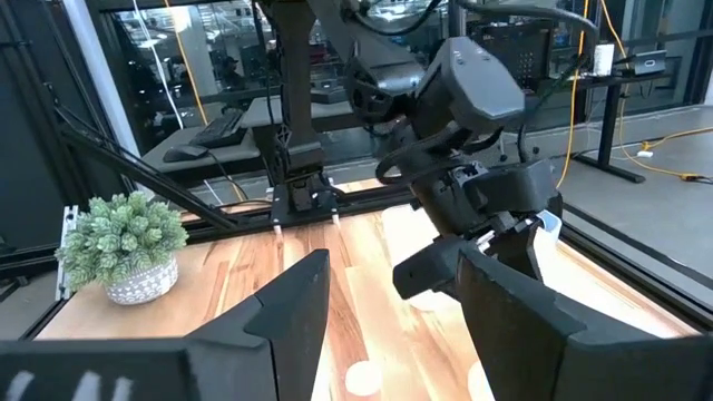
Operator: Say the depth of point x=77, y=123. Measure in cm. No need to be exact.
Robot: Roughly 55 centimeters from the viewpoint.
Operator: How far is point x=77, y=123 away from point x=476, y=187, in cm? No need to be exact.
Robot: Just about 61 centimeters.
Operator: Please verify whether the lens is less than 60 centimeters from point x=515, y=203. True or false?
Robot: True
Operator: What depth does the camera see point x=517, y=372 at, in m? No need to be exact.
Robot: About 0.07 meters from the camera.
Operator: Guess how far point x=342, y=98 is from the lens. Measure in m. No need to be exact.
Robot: It's roughly 1.11 meters from the lens.
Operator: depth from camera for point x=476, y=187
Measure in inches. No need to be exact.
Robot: Roughly 11 inches.
